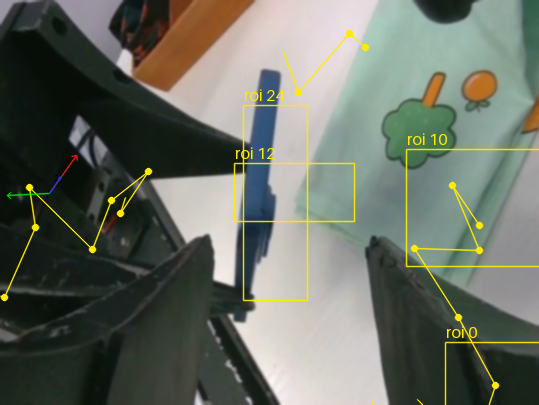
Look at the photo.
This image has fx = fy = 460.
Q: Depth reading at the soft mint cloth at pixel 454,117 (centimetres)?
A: roughly 26.5 centimeters
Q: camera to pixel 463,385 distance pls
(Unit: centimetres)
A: roughly 6.6 centimeters
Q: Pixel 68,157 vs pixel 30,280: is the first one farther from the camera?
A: yes
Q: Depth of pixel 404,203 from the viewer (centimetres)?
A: roughly 27.5 centimeters
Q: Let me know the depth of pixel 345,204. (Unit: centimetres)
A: roughly 30.9 centimeters
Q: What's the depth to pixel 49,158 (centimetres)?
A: roughly 20.2 centimeters
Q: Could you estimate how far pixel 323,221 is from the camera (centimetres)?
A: roughly 32.3 centimeters
